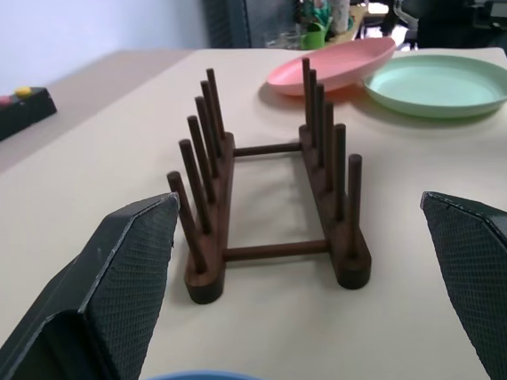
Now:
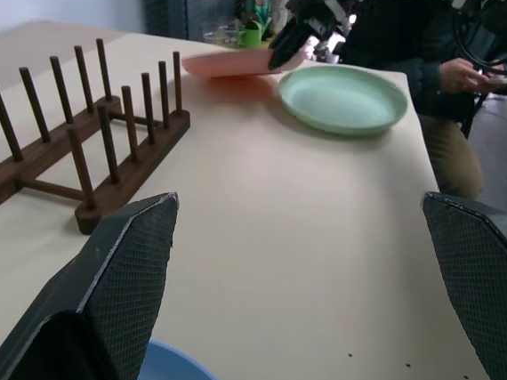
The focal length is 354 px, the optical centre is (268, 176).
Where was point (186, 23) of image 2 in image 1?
[248, 35]
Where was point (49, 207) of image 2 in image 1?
hidden
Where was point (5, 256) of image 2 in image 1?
hidden
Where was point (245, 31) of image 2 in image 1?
[307, 34]
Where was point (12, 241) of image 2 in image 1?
hidden
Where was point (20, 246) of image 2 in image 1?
hidden
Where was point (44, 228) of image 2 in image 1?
hidden
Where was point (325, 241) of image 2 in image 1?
hidden
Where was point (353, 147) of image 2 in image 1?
[460, 133]
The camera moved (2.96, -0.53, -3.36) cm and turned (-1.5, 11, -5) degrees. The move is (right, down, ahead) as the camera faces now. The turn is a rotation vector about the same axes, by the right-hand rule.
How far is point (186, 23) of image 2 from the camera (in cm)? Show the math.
Match in image 1: (248, 35)
Lens distortion: small
Corrected for the turn = (248, 35) rotated by (1.5, -11, 5) degrees = (191, 16)
Disparity in y = 16 − 23 = -7 px, too small to triangulate
Depth by eye ≈ 114.2 cm
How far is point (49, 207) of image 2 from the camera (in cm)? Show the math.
Match in image 1: hidden, so can't triangulate
Depth by eye ≈ 31.6 cm
